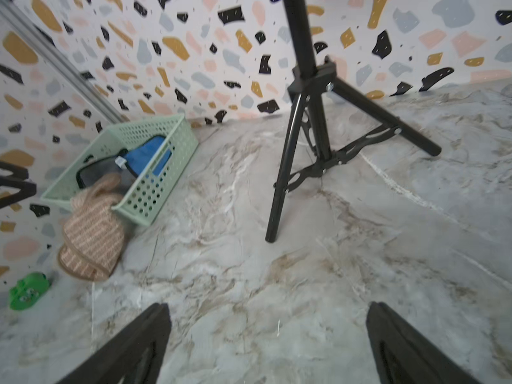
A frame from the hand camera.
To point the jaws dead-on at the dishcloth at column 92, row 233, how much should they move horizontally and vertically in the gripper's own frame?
It's 0.328 m left and 0.153 m down in the gripper's frame.
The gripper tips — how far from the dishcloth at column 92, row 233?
That's about 0.442 m.
